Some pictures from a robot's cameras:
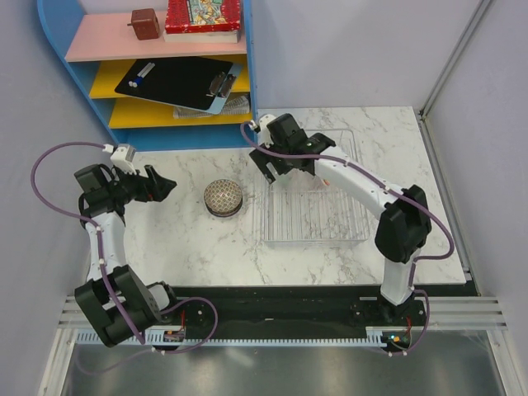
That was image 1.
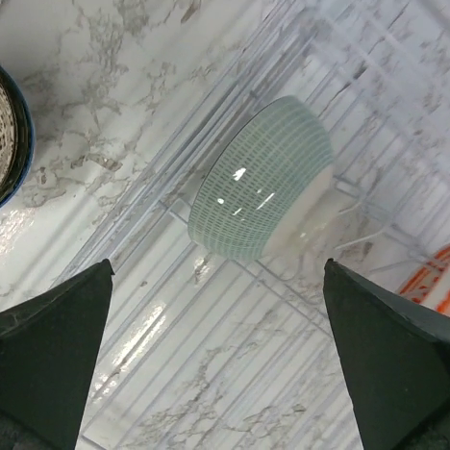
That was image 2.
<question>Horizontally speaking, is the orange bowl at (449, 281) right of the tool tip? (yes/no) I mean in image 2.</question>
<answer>Yes</answer>
